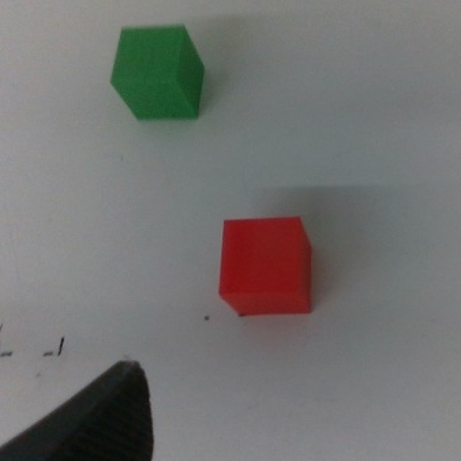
Does the hand's line of travel pass the red cube at pixel (266, 265) at a distance of 3cm or less?
No.
The gripper must shift which way to line up with the green cube at pixel (158, 74), left or right? Tell me briefly.
From what I can see, left.
Range to the green cube at pixel (158, 74)? Tell me briefly.
It's about 43.9cm away.
